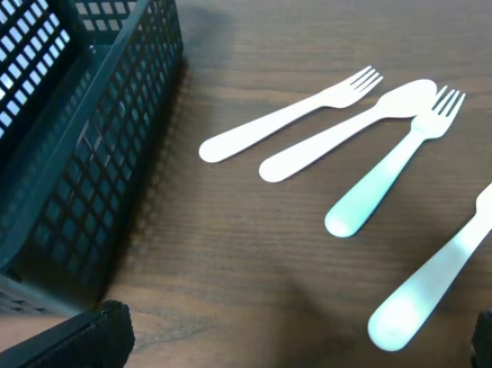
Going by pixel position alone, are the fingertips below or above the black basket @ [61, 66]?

Below

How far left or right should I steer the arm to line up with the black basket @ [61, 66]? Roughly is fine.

Left 8 in

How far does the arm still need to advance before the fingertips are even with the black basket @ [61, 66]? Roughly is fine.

Roughly 11 in

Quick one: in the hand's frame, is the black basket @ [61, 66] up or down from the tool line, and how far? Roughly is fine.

Up 2 in

